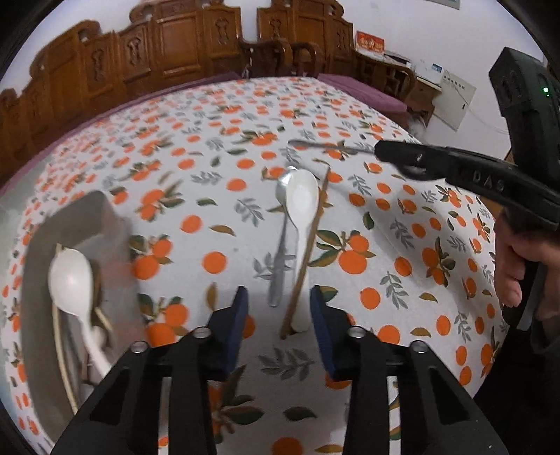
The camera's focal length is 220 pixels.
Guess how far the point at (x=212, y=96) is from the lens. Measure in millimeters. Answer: 407 mm
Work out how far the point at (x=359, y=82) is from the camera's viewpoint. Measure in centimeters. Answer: 103.3 cm
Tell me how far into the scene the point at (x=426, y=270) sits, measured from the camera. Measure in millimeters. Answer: 183 mm
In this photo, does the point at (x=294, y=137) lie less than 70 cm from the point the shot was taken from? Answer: yes
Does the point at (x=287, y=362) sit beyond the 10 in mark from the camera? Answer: no
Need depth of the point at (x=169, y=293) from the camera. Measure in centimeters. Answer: 15.4 cm
